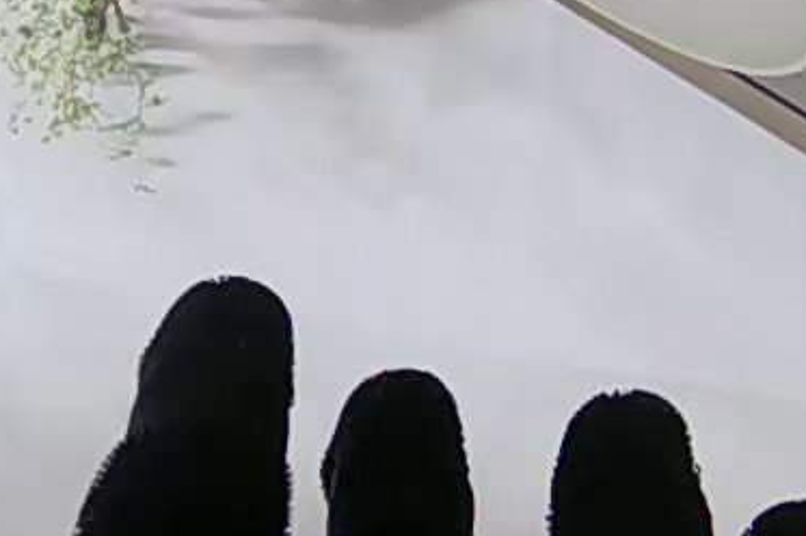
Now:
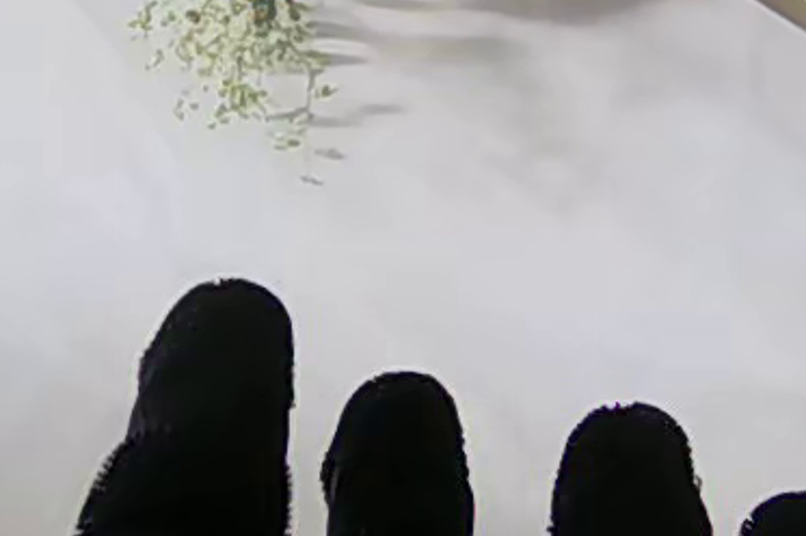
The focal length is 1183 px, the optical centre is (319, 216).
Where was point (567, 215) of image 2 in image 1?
[388, 211]
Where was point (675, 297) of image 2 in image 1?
[489, 284]
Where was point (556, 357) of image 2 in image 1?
[381, 348]
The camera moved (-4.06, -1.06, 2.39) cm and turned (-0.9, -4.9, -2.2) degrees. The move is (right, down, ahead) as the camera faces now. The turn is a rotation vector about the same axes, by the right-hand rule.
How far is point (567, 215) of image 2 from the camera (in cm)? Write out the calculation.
Same point in image 1: (388, 211)
Lens distortion: small
With the camera's turn undone = (388, 211) rotated by (0.9, 4.9, 2.2) degrees = (491, 197)
Disparity in x = 491 − 567 = -76 px
Pixels from centre = 491 − 319 = 172 px
Depth = (focal length × move right − pixels from centre × move ahead) ÷ disparity = (1183 × (-4.06) − 172 × 2.39) ÷ (-76) = (-4802.98 − 411.08) ÷ (-76) = -5214.06 ÷ (-76) = 68.6 cm
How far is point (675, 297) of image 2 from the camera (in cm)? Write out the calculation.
Same point in image 1: (489, 284)
Lens distortion: small
With the camera's turn undone = (489, 284) rotated by (0.9, 4.9, 2.2) degrees = (591, 275)
Disparity in x = 591 − 675 = -84 px
Pixels from centre = 591 − 319 = 272 px
Depth = (focal length × move right − pixels from centre × move ahead) ÷ disparity = (1183 × (-4.06) − 272 × 2.39) ÷ (-84) = (-4802.98 − 650.08) ÷ (-84) = -5453.06 ÷ (-84) = 64.9 cm
